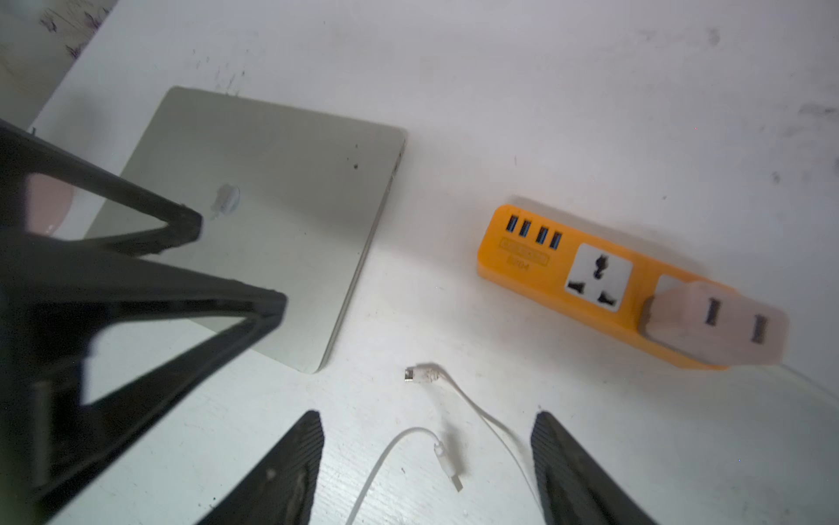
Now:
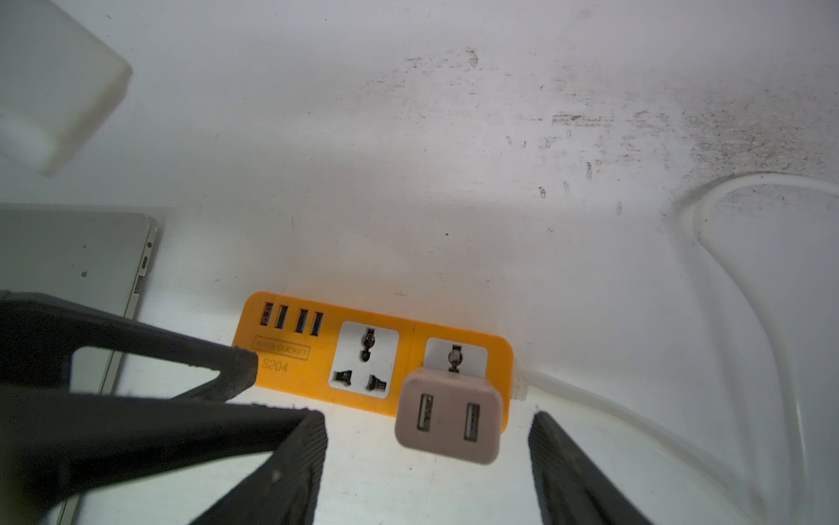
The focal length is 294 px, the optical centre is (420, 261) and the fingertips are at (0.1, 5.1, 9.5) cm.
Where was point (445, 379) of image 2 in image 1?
[731, 291]
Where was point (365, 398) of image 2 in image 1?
[596, 307]
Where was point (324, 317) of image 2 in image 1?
[562, 237]
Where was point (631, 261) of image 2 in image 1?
out of view
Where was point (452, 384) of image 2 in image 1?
[741, 296]
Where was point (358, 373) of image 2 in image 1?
[591, 287]
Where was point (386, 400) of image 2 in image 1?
[616, 313]
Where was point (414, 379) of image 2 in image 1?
[701, 285]
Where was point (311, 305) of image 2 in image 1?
[552, 224]
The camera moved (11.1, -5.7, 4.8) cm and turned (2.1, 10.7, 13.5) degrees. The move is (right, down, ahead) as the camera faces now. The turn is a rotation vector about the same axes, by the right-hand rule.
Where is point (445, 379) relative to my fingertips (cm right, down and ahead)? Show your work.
In image 1: (731, 291)
Lens distortion: small
With the camera's turn undone = (731, 291) rotated by (-2.1, -10.7, -13.5) degrees = (633, 240)
Disparity in x = 633 - 445 = 188 px
Pixels from centre = 633 - 420 = 213 px
Depth = (focal length * move right - pixels from centre * move ahead) / disparity = (294 * 11.1 - 213 * 4.8) / 188 = (3263.4 - 1022.4) / 188 = 2241 / 188 = 11.9 cm
Right of the camera ~ 1.0 cm
Down from the camera ~ 4.4 cm
Offset = (right, down, depth) - fingertips = (1.0, 4.4, 11.9) - (0.1, 5.1, 9.5) = (0.9, -0.7, 2.4) cm
Is that point where the fingertips would close? no
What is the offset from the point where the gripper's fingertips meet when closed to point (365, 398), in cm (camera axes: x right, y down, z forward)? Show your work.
In image 1: (596, 307)
Lens distortion: small
With the camera's turn undone = (596, 307) rotated by (-2.1, -10.7, -13.5) degrees = (535, 281)
Disparity in x = 535 - 365 = 170 px
Pixels from centre = 535 - 420 = 115 px
Depth = (focal length * move right - pixels from centre * move ahead) / disparity = (294 * 11.1 - 115 * 4.8) / 170 = (3263.4 - 552) / 170 = 2711.4 / 170 = 15.9 cm
Right of the camera ~ -3.0 cm
Down from the camera ~ 6.9 cm
Offset = (right, down, depth) - fingertips = (-3.0, 6.9, 15.9) - (0.1, 5.1, 9.5) = (-3.1, 1.8, 6.4) cm
Is that point where the fingertips would close? no
